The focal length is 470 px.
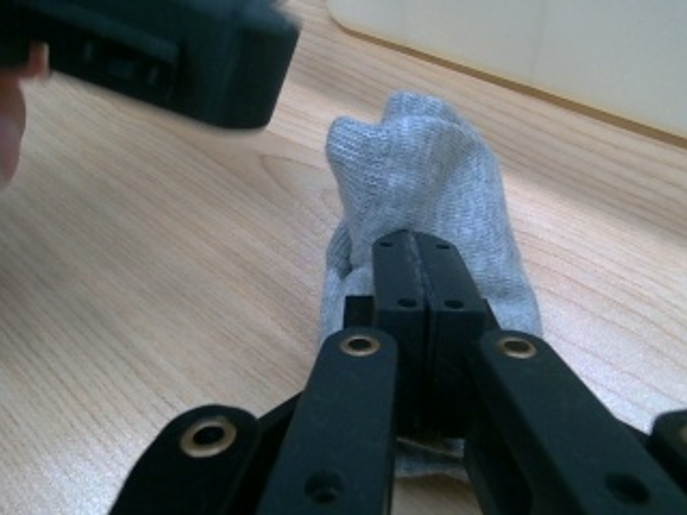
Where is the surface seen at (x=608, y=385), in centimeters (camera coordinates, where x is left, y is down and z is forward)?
(-6.4, 3.1, 10.9)

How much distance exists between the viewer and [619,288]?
123mm

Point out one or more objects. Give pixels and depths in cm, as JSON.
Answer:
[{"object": "grey sock", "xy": [421, 162], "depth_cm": 9.3}]

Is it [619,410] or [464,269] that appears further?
[619,410]

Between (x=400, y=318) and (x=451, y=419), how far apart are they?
19 mm

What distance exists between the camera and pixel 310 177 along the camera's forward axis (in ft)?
0.536

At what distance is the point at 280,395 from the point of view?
119 mm

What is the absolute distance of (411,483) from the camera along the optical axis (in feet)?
0.301

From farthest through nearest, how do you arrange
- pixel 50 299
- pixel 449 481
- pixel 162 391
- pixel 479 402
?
pixel 50 299
pixel 162 391
pixel 449 481
pixel 479 402

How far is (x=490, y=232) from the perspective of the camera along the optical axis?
9.6 cm

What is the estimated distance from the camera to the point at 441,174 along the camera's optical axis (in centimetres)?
9.6

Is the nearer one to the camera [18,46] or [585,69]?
[18,46]

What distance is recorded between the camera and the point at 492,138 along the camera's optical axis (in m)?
0.163

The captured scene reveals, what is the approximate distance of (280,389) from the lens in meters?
0.120

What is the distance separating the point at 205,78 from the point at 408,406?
68mm

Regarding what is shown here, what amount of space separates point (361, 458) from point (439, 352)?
0.028m

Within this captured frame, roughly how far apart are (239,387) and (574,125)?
0.465 ft

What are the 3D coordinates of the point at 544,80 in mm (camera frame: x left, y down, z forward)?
(-73, -64, 164)
